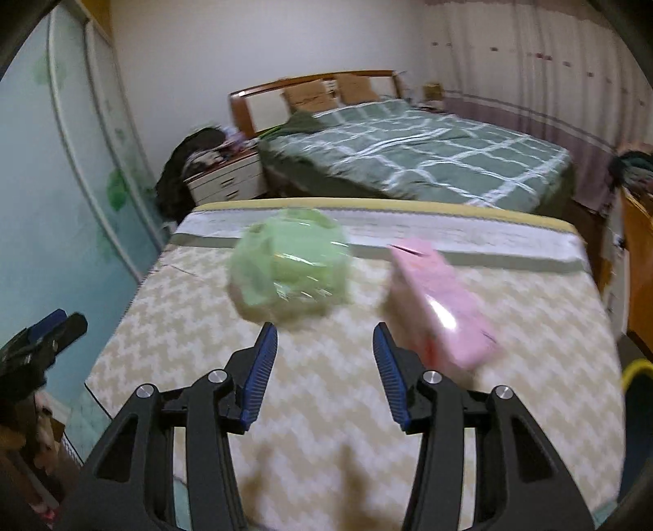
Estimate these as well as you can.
(1) What depth would a depth sensor at the camera report for the point at (150, 158)?
Solution: 65.2 inches
(2) Looking at this photo, what's the depth of the point at (167, 139)?
Solution: 65.3 inches
(3) What's the z-distance of the point at (370, 301) from the camera?
Solution: 9.2 inches
(4) Could you check which is nearer to the camera, the point at (446, 208) or the point at (339, 465)?
Solution: the point at (339, 465)
(5) Can you tell how far the point at (181, 342) is from the camera?
Solution: 8.9 inches
(6) How far back from the lens is the point at (382, 82)?
Solution: 87.8 inches
(7) Taking depth into account, what's the distance between the point at (167, 139) and the point at (181, 342)?
Solution: 87.2 inches
